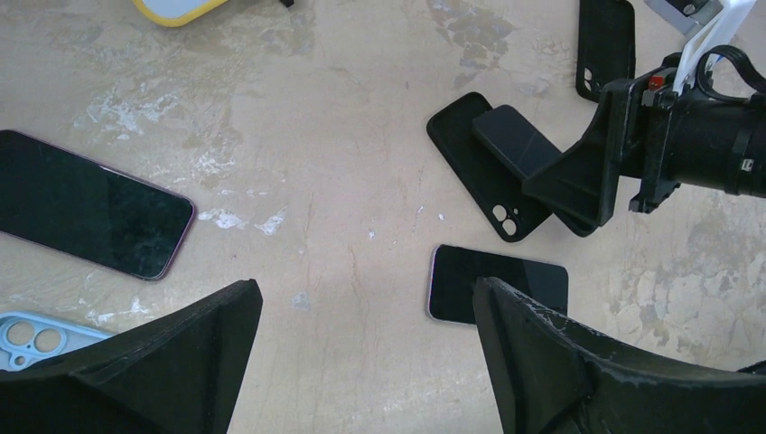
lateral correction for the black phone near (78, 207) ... Left 22.5cm.
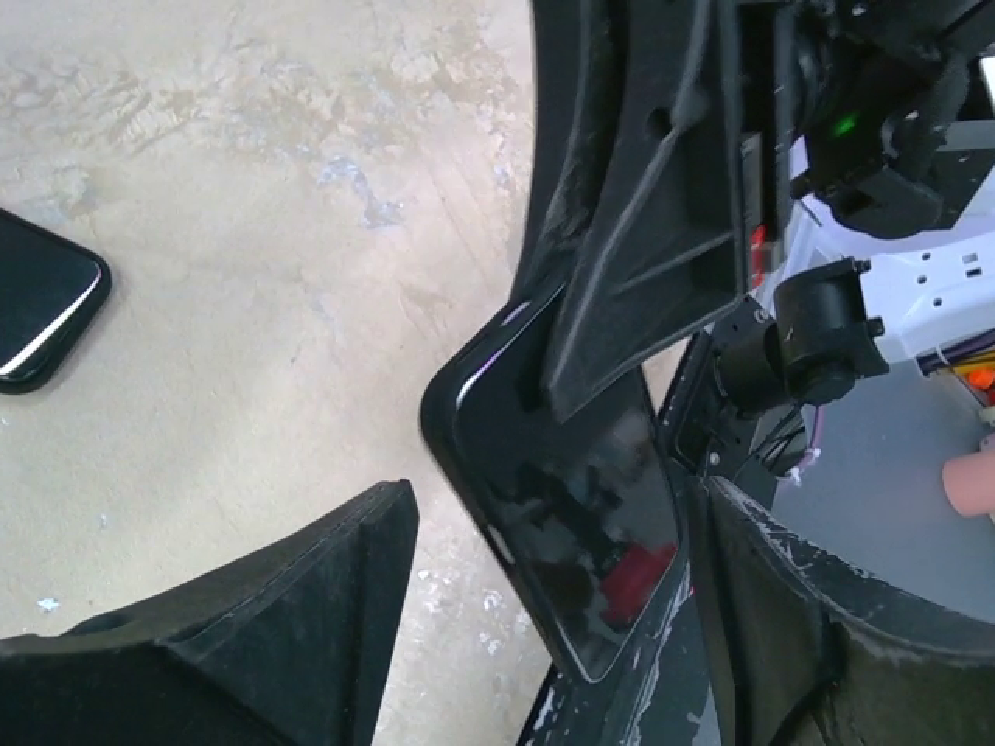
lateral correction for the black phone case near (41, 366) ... Left 23.1cm.
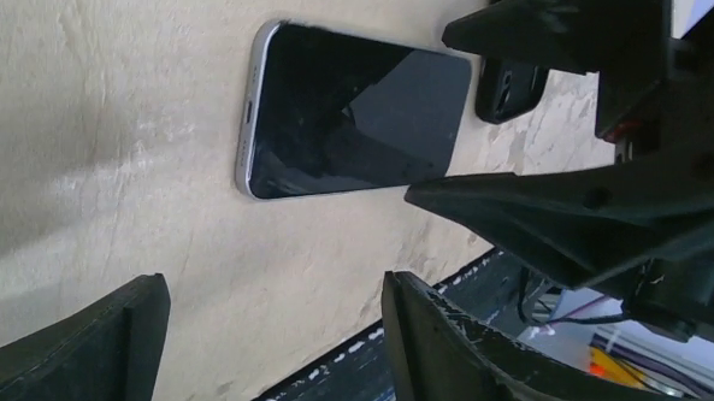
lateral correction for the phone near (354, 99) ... Right 3.0cm.
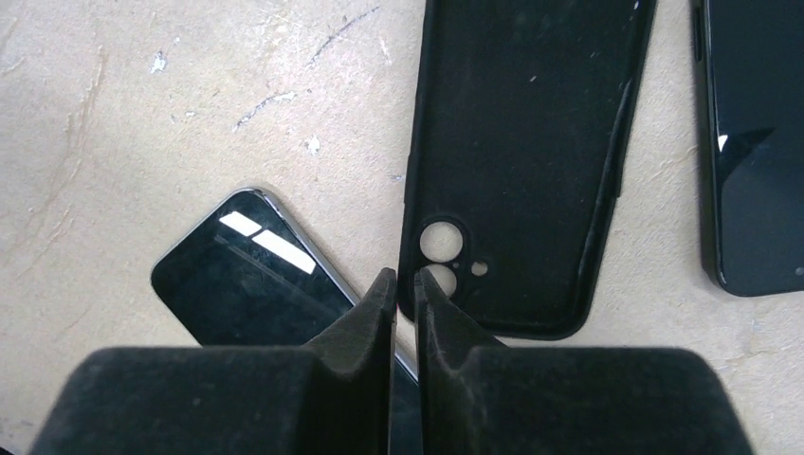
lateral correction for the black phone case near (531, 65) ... Right 4.5cm.
